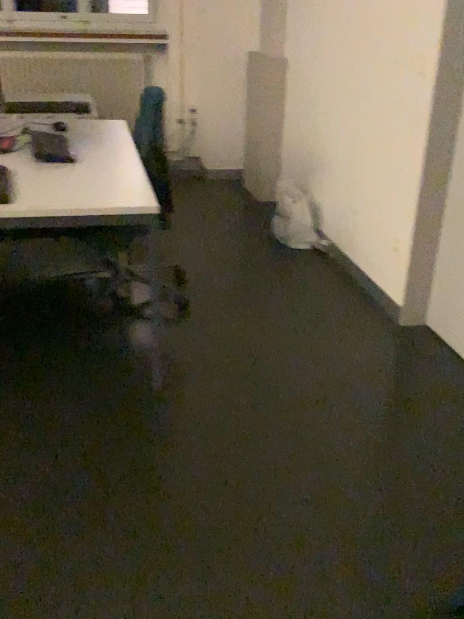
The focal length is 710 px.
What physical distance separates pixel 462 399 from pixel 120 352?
4.54 feet

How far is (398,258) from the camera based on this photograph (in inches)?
129

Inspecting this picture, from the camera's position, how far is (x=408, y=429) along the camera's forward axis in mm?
2505

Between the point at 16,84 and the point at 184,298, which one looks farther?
the point at 16,84

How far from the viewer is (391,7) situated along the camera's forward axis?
124 inches

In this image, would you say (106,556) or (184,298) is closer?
(106,556)

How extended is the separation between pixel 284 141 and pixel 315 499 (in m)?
3.09

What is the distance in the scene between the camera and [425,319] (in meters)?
3.23

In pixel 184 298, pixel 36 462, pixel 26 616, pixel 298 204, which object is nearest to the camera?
pixel 26 616

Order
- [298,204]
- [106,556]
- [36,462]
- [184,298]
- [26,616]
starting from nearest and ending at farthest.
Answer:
[26,616], [106,556], [36,462], [184,298], [298,204]

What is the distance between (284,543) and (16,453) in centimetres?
94

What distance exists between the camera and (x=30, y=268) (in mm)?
3733

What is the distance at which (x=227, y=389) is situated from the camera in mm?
2723

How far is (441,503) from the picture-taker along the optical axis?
2.14m

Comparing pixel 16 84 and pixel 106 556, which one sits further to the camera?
pixel 16 84

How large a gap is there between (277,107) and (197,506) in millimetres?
3329

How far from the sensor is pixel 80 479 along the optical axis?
221cm

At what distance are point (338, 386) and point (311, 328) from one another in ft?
1.66

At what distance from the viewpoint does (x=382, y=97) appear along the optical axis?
131 inches

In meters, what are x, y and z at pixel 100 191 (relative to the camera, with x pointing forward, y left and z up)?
(2.59, 0.47, 0.43)

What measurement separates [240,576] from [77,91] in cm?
375

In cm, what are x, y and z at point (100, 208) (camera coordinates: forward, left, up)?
(248, 45, 35)

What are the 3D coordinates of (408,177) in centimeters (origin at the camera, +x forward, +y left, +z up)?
(313, -78, 58)
